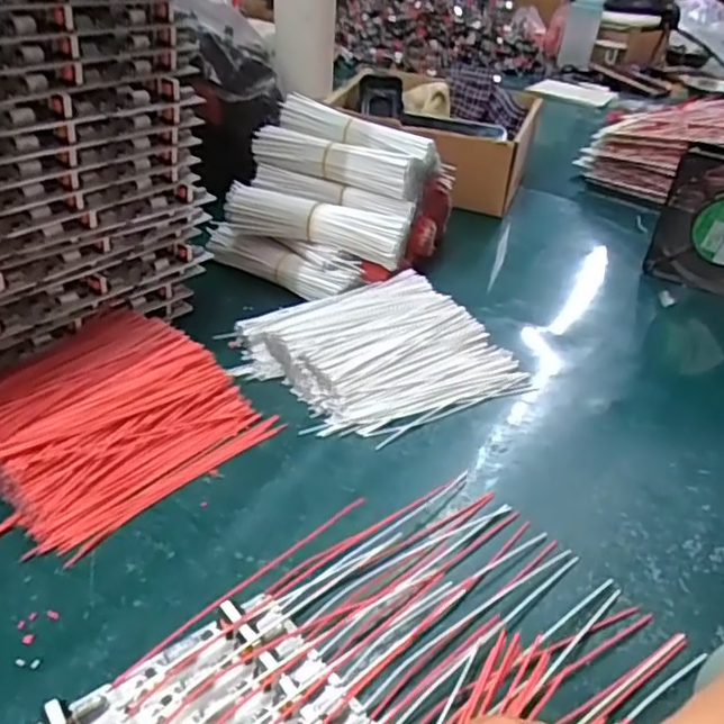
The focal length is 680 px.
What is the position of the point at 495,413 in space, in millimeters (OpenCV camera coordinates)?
(90, 34, 458)

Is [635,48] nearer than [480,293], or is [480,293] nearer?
[480,293]

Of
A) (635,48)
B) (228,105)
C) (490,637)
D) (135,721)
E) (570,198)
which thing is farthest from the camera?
(635,48)

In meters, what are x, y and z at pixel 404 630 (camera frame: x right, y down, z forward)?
(0.019, 0.124, 0.315)

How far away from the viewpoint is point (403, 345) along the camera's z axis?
19.32 inches

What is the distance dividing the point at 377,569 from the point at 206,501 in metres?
0.101

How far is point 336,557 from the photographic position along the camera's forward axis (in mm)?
343

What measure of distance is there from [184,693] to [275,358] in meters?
0.245

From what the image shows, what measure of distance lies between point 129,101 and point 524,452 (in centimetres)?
31.9

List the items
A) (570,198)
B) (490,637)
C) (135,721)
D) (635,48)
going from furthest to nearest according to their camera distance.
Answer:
1. (635,48)
2. (570,198)
3. (490,637)
4. (135,721)

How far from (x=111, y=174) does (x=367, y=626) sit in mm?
306

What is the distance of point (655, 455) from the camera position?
430mm

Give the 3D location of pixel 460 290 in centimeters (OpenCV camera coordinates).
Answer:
(8.3, -6.0, 57.6)

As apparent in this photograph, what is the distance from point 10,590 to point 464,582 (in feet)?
0.702

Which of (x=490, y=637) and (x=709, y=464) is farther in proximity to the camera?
(x=709, y=464)

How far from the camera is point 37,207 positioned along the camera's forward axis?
385 mm

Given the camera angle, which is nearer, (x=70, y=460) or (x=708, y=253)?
(x=70, y=460)

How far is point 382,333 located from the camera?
1.624ft

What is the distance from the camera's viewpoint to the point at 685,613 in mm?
333

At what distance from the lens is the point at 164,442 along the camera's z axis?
15.50 inches

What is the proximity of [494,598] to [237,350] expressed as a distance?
26.1 cm

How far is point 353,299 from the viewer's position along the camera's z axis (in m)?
0.522

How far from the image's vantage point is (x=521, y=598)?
333 mm
